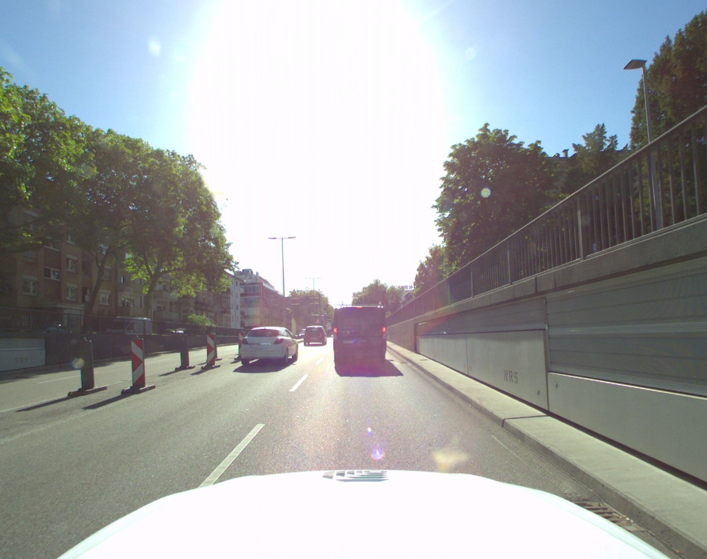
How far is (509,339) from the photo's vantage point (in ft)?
22.7

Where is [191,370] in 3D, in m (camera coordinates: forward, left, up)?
(13.02, 5.43, -3.03)

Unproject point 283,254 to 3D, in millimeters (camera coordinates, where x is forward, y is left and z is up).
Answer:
(33149, 5823, 1922)

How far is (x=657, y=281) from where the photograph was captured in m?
3.64

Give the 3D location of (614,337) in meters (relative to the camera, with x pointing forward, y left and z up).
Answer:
(4.20, -2.78, -0.62)

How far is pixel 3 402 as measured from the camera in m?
8.37

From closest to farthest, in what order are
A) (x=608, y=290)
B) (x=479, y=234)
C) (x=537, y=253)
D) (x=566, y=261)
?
(x=608, y=290)
(x=566, y=261)
(x=537, y=253)
(x=479, y=234)

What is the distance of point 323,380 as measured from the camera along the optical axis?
34.2ft

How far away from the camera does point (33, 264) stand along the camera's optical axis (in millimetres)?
34214

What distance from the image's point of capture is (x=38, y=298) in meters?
34.2

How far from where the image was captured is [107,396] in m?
8.35

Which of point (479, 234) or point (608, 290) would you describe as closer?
point (608, 290)

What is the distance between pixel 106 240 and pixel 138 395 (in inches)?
902

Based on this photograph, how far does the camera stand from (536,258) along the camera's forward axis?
6.62 m

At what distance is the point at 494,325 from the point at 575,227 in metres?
2.81

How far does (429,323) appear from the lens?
14.6 m

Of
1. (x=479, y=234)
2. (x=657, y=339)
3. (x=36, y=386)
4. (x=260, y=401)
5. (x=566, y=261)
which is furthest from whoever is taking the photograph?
(x=479, y=234)

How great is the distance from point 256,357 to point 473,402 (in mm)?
8588

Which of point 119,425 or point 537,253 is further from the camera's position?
point 537,253

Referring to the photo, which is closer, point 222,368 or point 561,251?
point 561,251

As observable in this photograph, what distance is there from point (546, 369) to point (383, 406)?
276 cm

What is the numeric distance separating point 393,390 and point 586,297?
4.97 metres

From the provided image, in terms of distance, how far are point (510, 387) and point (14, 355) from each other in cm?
1902
